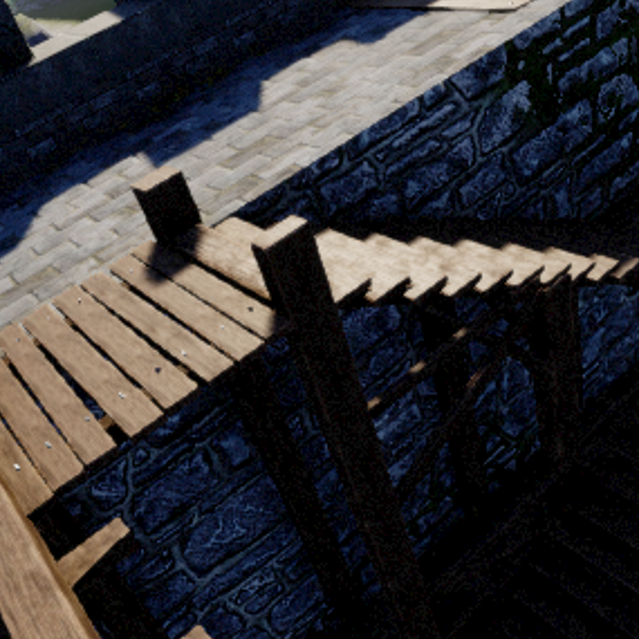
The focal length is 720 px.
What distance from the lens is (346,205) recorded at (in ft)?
22.7

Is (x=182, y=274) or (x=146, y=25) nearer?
(x=182, y=274)

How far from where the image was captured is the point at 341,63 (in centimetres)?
845

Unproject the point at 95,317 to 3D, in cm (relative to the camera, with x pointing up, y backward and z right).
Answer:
(0, -510, -162)

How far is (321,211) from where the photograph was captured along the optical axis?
6.75 metres

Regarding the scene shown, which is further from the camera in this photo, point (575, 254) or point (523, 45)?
point (523, 45)

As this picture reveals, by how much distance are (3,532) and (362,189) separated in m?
4.72

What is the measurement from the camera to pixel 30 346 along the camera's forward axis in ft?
16.5

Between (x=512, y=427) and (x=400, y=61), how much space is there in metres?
5.15

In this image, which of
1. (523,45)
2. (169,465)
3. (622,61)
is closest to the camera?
(169,465)

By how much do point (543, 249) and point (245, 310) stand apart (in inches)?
135

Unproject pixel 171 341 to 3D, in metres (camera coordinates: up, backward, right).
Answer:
(-0.16, -4.58, -0.96)

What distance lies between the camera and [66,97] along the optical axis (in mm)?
8393

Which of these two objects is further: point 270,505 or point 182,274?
point 270,505

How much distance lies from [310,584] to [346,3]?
7.75 meters

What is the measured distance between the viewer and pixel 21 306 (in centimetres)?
589

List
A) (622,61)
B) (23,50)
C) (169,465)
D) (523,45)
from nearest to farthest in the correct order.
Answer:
(169,465), (523,45), (23,50), (622,61)

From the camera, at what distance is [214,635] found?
782 centimetres

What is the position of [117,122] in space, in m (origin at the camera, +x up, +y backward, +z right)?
(2.38, -8.87, -2.49)

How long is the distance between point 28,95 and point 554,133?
5.96 metres

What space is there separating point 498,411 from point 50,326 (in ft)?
21.3

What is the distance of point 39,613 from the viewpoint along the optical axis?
2.82 meters

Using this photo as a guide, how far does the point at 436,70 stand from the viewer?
7485mm
